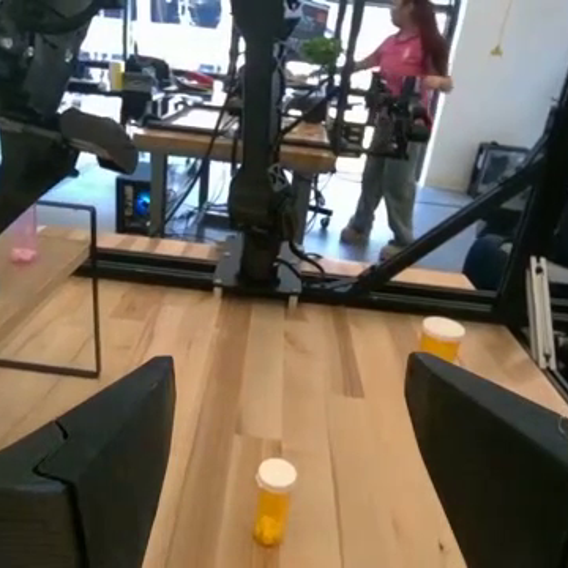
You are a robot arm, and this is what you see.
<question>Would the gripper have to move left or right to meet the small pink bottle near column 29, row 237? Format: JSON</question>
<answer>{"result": "left"}</answer>
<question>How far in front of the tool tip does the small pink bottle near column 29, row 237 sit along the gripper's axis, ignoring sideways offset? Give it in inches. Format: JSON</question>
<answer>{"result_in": 12.2}</answer>
